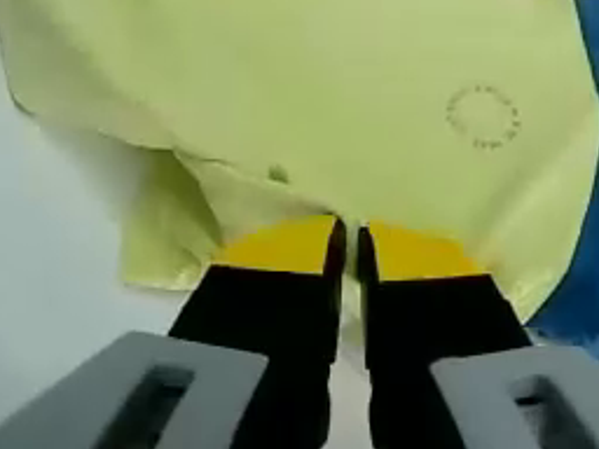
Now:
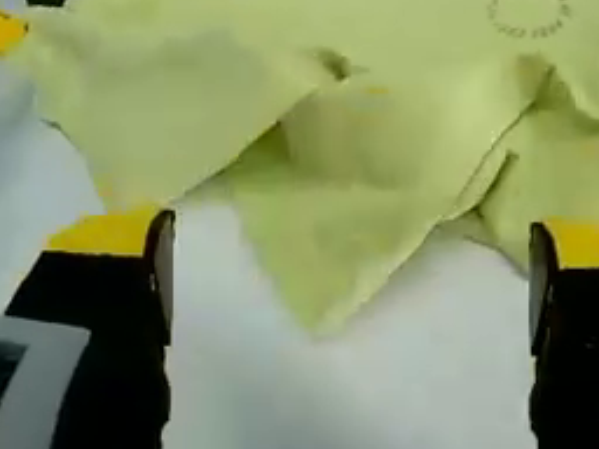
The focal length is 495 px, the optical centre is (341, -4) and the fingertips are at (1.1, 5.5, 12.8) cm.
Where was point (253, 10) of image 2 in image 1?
out of view
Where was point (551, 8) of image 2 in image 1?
[500, 127]
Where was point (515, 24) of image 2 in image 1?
[464, 126]
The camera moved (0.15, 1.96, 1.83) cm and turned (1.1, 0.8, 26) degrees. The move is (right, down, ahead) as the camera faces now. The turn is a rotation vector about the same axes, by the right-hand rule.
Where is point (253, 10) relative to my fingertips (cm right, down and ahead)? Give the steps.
Same point in image 1: out of view, so can't triangulate
Depth ≈ 25.1 cm
Right of the camera = (x - centre x) * depth / focal length = (253 - 341) * 25.1 / 495 = -4.5 cm
Down from the camera = (y - centre y) * depth / focal length = (10 - (-4)) * 25.1 / 495 = 0.7 cm
Offset = (right, down, depth) - fingertips = (-4.5, 0.7, 25.1) - (1.1, 5.5, 12.8) = (-5.6, -4.8, 12.3) cm
Between the fingers? no
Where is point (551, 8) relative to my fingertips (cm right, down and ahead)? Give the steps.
Same point in image 1: (500, 127)
Lens distortion: noticeable, but triangulation still works here
Corrected for the turn = (500, 127) rotated by (-1.1, -0.8, -26) degrees = (537, 55)
Shift in y = 55 - 8 = 47 px
Pixels from centre = 55 - (-4) = 59 px
Depth = (focal length * move down - pixels from centre * move ahead) / shift = (495 * 1.96 - 59 * 1.83) / 47 = (970.2 - 107.97) / 47 = 862.23 / 47 = 18.3 cm
Right of the camera ≈ 8.3 cm
Down from the camera ≈ 0.5 cm
Offset = (right, down, depth) - fingertips = (8.3, 0.5, 18.3) - (1.1, 5.5, 12.8) = (7.2, -5.0, 5.5) cm
Between the fingers? no
